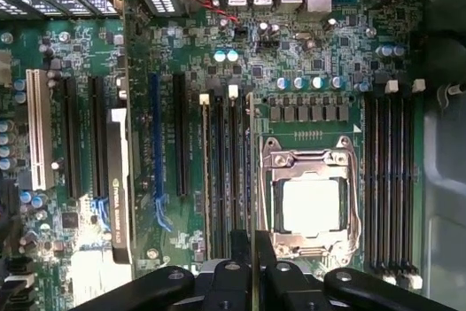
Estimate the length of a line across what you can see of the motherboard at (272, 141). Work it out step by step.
Real size ≈ 31.9 cm
Edges: (2, 173), (420, 125)
Size in pixels = sqrt((420 - 2)^2 + (173 - 125)^2) = 421 px
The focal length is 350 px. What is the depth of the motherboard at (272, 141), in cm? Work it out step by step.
Depth = focal length * real size / size in pixels = 350 * 31.9 / 421 = 26.5 cm
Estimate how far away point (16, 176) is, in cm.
25.9
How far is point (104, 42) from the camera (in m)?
0.257
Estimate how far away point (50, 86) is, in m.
0.246
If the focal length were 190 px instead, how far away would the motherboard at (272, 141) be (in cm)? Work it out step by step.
Depth = focal length * real size / size in pixels = 190 * 31.9 / 421 = 14.4 cm
